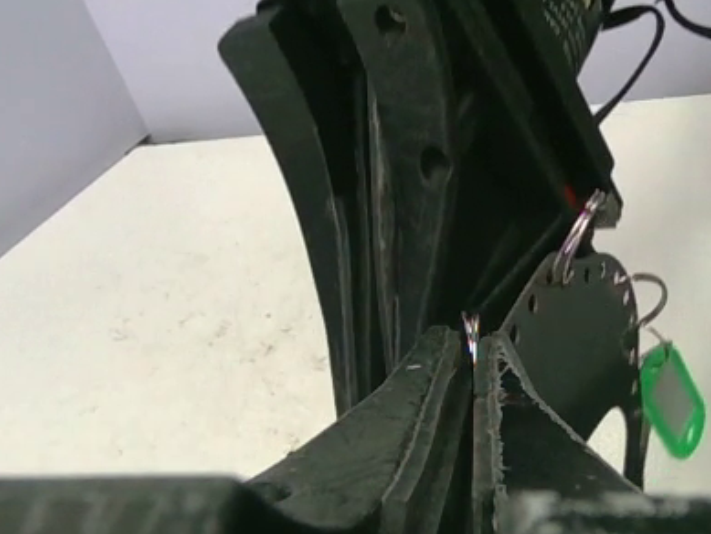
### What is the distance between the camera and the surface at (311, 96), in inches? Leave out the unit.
7.6

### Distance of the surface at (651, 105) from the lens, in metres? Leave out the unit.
0.695

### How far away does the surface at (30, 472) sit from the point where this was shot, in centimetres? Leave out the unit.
54.4

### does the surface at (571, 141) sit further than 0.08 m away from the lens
Yep

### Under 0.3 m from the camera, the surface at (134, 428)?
Nope

